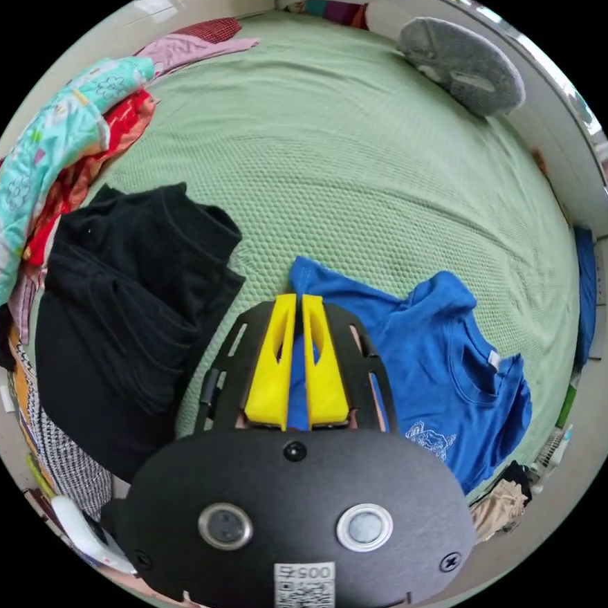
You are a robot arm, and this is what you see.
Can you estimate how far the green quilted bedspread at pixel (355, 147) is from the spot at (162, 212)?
Best guess: 8.9 inches.
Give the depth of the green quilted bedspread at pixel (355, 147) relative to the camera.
Estimated at 7.4 inches.
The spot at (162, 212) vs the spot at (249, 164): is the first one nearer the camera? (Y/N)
Y
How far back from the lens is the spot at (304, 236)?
It's 7.0 inches away.
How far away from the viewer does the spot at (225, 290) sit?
About 6.2 inches from the camera.
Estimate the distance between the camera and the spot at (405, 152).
About 7.7 inches.
